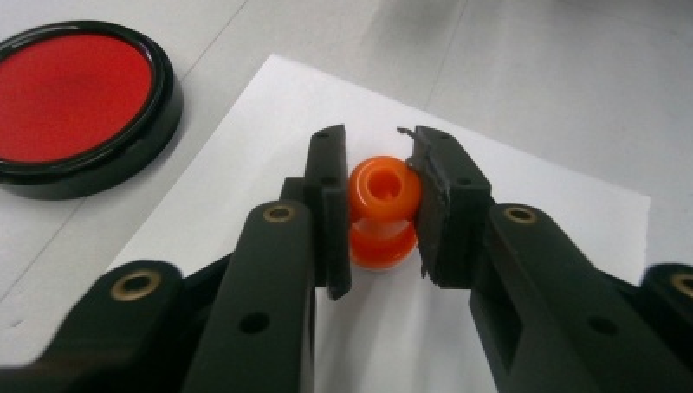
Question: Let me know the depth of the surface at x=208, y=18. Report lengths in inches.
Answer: 6.4

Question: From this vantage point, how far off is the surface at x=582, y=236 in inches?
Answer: 4.8

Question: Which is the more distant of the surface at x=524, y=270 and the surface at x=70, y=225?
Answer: surface at x=70, y=225

